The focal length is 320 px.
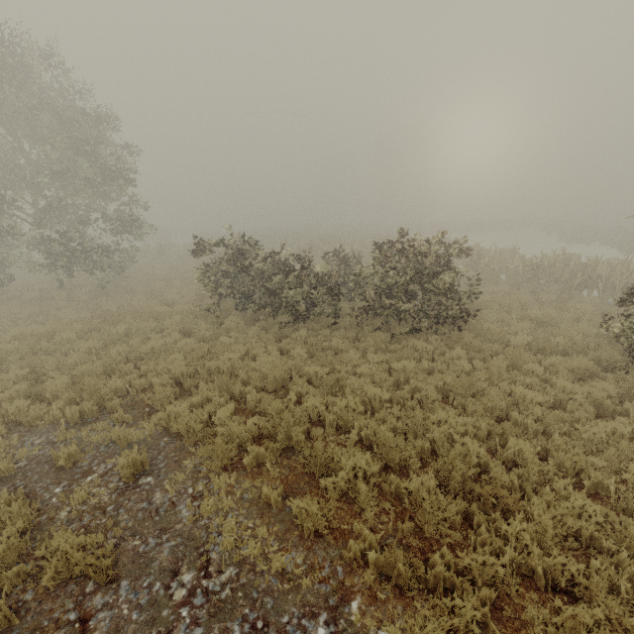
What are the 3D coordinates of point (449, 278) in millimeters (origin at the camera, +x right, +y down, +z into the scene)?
(4002, -1154, 9594)

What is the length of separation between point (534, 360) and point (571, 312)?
17.9 ft

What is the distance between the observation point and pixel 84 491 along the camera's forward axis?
5473mm

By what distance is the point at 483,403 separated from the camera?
669 centimetres

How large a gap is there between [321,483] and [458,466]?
2.32 metres

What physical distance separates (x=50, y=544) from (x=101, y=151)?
55.8 ft

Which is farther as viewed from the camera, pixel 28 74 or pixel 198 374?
pixel 28 74

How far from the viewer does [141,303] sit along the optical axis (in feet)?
50.2

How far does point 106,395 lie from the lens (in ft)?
26.3

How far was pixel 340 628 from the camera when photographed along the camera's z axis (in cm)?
358

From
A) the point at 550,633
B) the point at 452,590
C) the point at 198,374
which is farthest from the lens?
the point at 198,374

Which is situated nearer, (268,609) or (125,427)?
(268,609)

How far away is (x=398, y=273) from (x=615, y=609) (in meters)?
8.00

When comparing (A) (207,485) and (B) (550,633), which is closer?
(B) (550,633)

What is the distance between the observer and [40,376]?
30.8 feet

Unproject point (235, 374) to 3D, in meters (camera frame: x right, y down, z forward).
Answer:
(-2.37, 1.68, 9.18)

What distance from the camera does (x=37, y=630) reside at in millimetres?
3658

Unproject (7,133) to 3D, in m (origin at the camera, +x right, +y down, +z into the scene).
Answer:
(-16.02, -9.51, 16.41)

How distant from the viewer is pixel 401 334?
10336mm

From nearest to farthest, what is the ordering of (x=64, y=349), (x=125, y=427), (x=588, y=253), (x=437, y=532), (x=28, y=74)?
(x=437, y=532) → (x=125, y=427) → (x=64, y=349) → (x=28, y=74) → (x=588, y=253)

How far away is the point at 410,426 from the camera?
6.24 metres

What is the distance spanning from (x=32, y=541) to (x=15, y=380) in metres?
6.01

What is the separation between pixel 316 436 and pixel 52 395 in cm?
698
